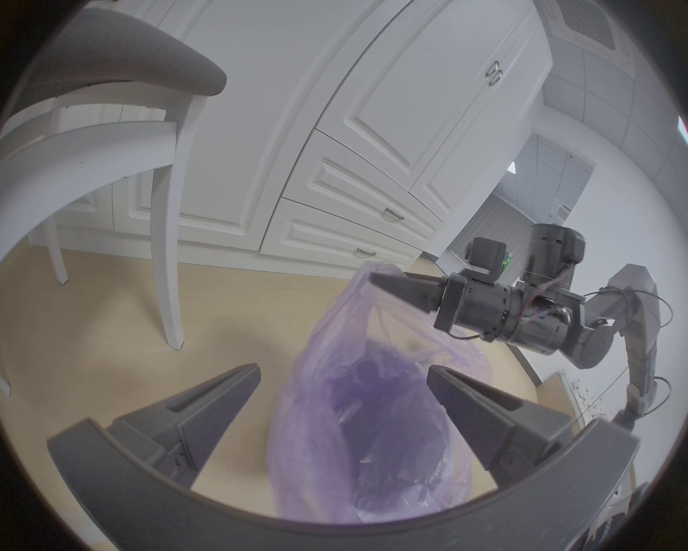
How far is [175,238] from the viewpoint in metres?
0.177

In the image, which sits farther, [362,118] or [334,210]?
[334,210]

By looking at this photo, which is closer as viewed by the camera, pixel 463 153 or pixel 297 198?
pixel 297 198

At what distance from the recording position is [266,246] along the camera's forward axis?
1.685 ft

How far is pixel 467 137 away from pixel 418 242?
506mm

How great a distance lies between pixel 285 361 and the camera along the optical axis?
404mm

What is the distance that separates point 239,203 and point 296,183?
0.146m

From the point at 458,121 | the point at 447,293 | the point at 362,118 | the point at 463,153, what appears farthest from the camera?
the point at 463,153

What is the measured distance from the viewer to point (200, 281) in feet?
1.386

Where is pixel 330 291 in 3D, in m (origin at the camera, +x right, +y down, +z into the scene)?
(-0.047, 0.062, 0.708)

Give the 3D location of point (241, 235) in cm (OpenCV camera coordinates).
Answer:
(-27.1, -10.6, 45.2)

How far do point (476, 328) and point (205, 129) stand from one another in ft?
1.729

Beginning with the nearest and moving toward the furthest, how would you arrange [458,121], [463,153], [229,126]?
[229,126] → [458,121] → [463,153]

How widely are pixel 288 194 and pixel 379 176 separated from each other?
0.892 feet

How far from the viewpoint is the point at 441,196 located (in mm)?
697

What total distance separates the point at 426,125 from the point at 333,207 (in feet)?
1.269

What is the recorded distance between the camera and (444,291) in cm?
14.6

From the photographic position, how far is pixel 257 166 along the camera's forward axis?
35.0 cm

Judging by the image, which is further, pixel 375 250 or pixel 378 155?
pixel 375 250

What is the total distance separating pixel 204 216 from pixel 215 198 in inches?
2.10

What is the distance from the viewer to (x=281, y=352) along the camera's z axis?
418 mm

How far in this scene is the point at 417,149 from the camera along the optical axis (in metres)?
0.488

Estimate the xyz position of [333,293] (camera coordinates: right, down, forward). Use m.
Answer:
(-0.036, 0.070, 0.705)
